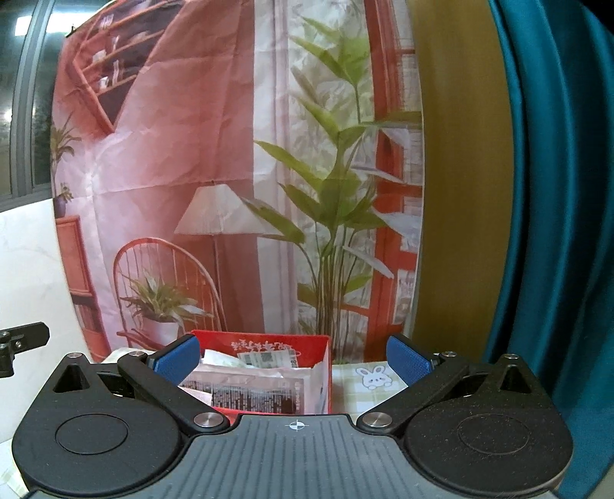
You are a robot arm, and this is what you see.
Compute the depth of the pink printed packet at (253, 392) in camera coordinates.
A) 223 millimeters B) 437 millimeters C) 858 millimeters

B

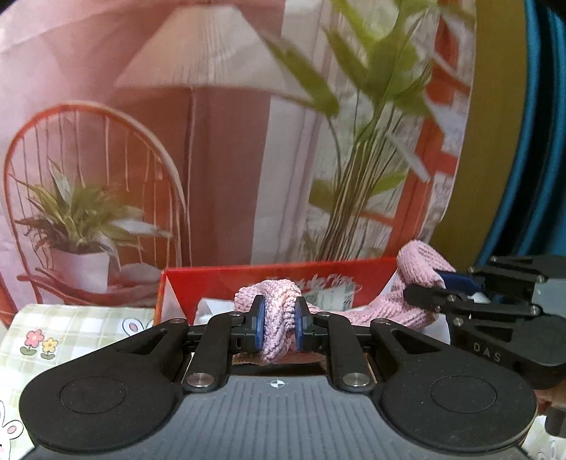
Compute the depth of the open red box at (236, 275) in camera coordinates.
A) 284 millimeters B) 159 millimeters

A

